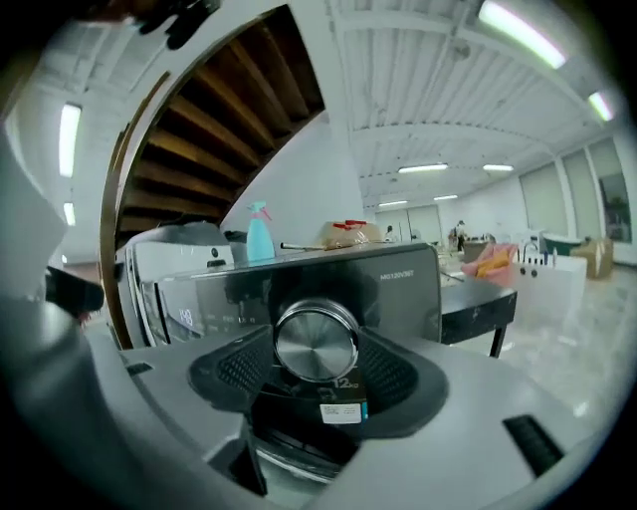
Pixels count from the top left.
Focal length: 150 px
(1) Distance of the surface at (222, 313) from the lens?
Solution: Looks like 0.13 meters.
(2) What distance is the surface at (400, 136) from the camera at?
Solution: Maybe 1.93 meters.
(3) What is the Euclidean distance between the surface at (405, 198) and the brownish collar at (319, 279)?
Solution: I can't tell, because I don't see any brownish collar.
